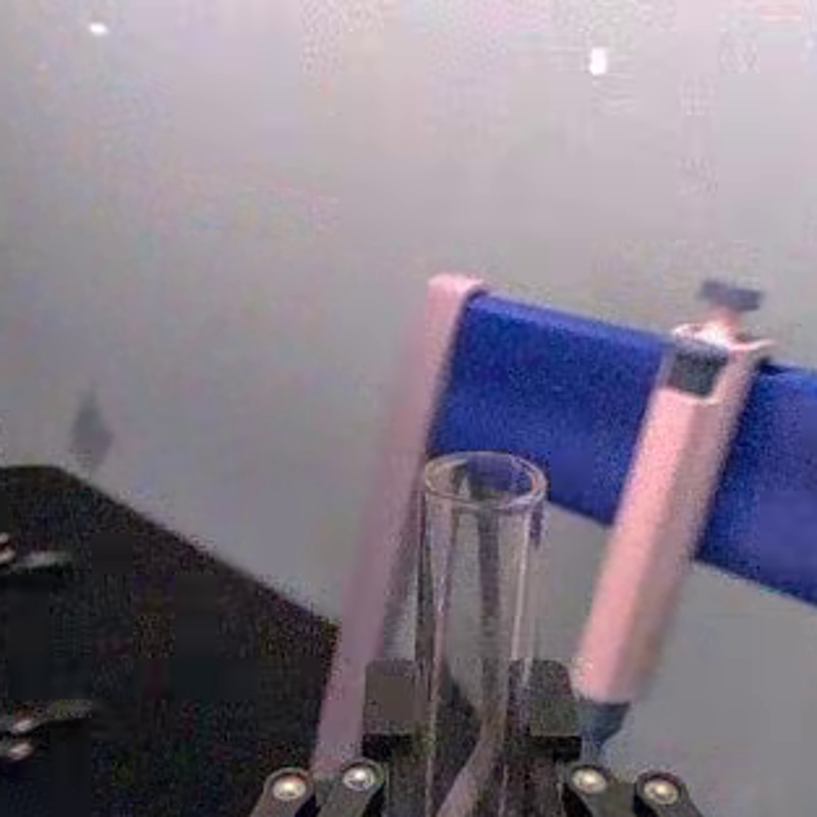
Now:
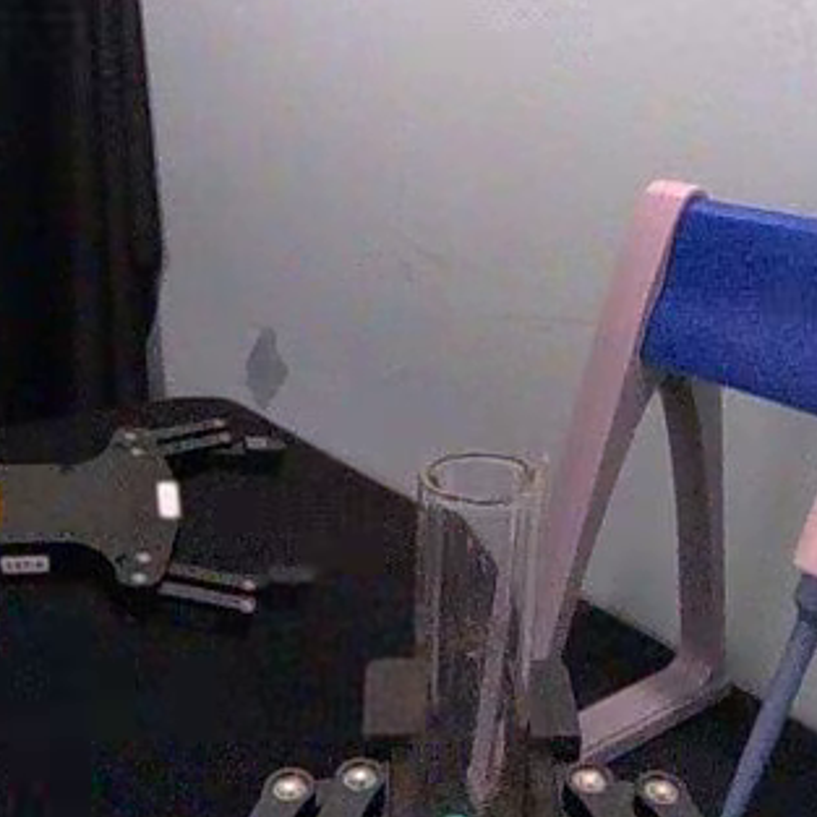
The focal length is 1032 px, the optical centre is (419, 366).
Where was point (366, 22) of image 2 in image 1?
[169, 87]
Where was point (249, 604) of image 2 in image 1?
[21, 749]
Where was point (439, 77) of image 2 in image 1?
[244, 145]
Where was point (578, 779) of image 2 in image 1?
on the gripper
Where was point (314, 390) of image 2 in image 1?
[142, 459]
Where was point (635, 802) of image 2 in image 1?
on the gripper
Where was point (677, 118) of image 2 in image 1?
[473, 195]
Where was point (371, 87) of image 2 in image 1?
[178, 153]
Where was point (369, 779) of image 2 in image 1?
on the gripper
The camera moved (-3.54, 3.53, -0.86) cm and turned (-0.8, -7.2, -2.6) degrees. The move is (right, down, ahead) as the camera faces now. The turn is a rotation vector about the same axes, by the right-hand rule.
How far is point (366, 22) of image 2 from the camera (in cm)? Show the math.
In image 1: (169, 87)
Lens distortion: small
Corrected for the turn = (169, 87) rotated by (0.8, 7.2, 2.6) degrees = (315, 70)
Parallax in x = 315 − 366 = -51 px
Pixels from centre = 315 − 419 = -104 px
Depth = (focal length × move right − pixels from centre × move ahead) ÷ parallax = (1032 × (-3.54) − (-104) × (-0.86)) ÷ (-51) = (-3653.28 − 89.44) ÷ (-51) = -3742.72 ÷ (-51) = 73.4 cm
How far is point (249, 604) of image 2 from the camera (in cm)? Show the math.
In image 1: (21, 749)
Lens distortion: small
Corrected for the turn = (21, 749) rotated by (0.8, 7.2, 2.6) degrees = (150, 703)
Parallax in x = 150 − 249 = -99 px
Pixels from centre = 150 − 419 = -269 px
Depth = (focal length × move right − pixels from centre × move ahead) ÷ parallax = (1032 × (-3.54) − (-269) × (-0.86)) ÷ (-99) = (-3653.28 − 231.34) ÷ (-99) = -3884.62 ÷ (-99) = 39.2 cm
